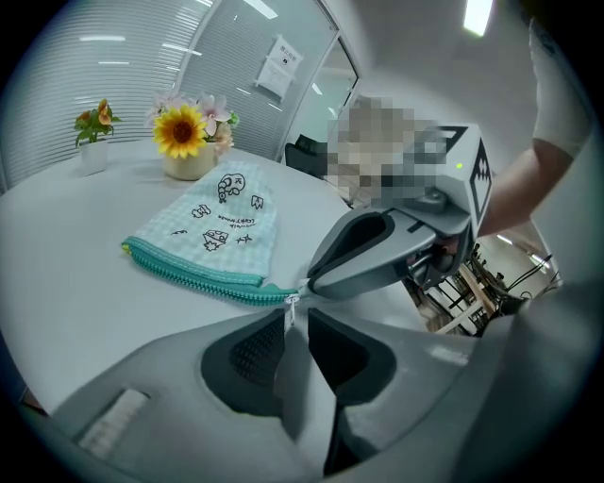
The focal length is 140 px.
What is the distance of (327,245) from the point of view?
144mm

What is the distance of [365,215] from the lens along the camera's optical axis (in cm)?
14.5

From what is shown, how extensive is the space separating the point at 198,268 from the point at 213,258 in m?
0.017

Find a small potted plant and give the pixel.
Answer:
(95, 127)

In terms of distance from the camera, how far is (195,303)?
9.2 cm

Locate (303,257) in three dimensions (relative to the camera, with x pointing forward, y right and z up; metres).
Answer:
(0.193, 0.004, -0.023)

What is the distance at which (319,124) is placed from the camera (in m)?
1.639

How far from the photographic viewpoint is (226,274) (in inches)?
4.37

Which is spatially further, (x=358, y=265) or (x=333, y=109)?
(x=333, y=109)

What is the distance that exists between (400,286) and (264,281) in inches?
10.09

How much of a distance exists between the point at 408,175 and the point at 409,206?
0.104 ft

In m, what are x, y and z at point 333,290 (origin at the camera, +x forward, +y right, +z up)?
(0.118, 0.029, -0.044)

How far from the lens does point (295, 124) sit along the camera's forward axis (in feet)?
4.449

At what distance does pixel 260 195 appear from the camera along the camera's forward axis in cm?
18.3

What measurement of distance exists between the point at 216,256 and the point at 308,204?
0.983 feet

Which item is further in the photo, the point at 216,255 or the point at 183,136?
the point at 183,136

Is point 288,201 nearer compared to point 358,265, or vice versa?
point 358,265

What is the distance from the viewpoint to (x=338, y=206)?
0.502m
